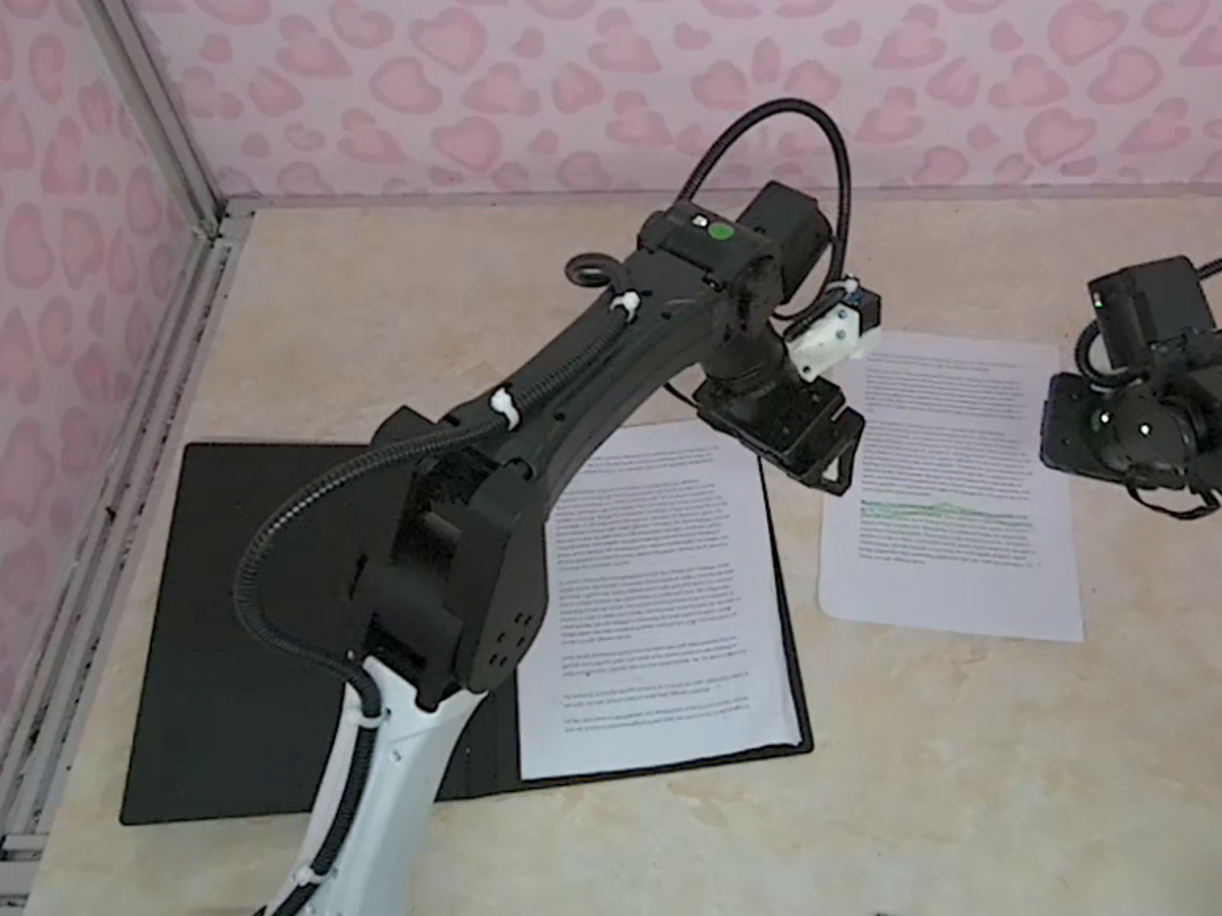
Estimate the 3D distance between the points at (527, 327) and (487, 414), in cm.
54.6
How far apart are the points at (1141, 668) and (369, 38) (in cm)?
86.6
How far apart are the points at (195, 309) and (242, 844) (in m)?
0.54
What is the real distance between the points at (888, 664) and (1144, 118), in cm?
63.1
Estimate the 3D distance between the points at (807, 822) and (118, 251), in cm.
80.4
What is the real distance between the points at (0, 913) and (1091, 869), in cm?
76.0
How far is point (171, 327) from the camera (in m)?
1.18
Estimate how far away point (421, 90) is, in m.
1.15
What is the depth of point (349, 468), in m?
0.51
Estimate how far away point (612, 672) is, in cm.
90.3
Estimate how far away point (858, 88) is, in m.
1.16
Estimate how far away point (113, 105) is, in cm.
109.9
